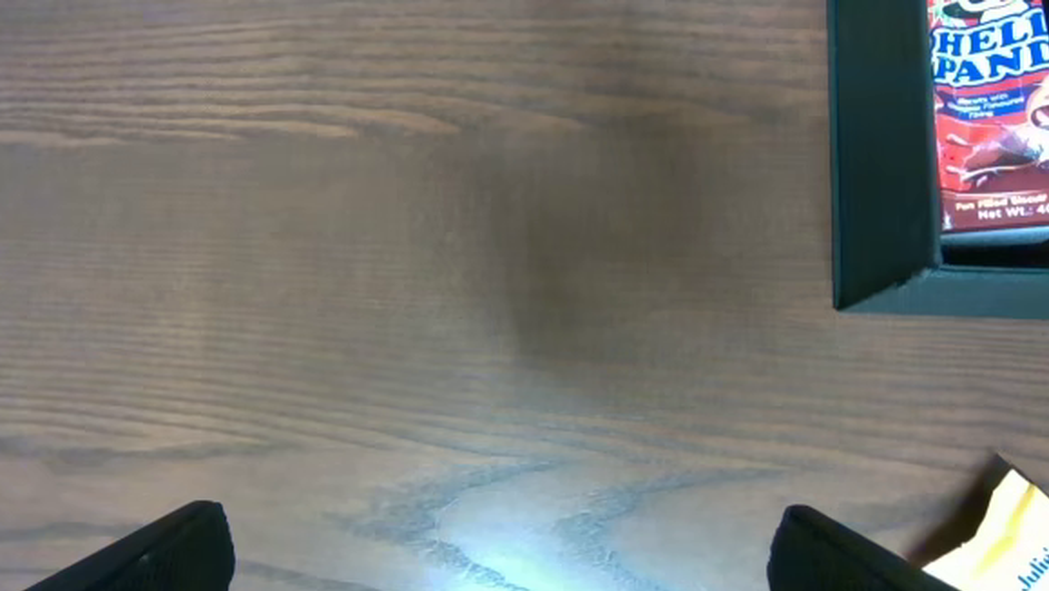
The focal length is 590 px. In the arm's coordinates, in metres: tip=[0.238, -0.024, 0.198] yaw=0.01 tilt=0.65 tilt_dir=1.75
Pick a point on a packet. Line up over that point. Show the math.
Packet: pixel (1008, 568)
Where the gripper would land: (545, 468)
Offset right in the image: about 0.197 m
Offset up in the image: about -0.037 m
Image right, in the arm's axes = (cos(yaw), sin(yaw)) = (cos(0.01), sin(0.01)) = (1.000, 0.010)
Image up, in the arm's axes = (-sin(yaw), cos(yaw)) = (-0.010, 1.000)
Move = offset right * image right + offset up * image up = 0.197 * (1.000, 0.010) + (-0.037) * (-0.010, 1.000) = (0.197, -0.035) m
Goal = tip + move = (0.238, -0.024) + (0.197, -0.035) = (0.435, -0.059) m
Length of the move = sqrt(0.197^2 + (-0.035)^2) = 0.200 m
Lined up before moving (within 0.02 m)? 0.200 >= 0.02, so no
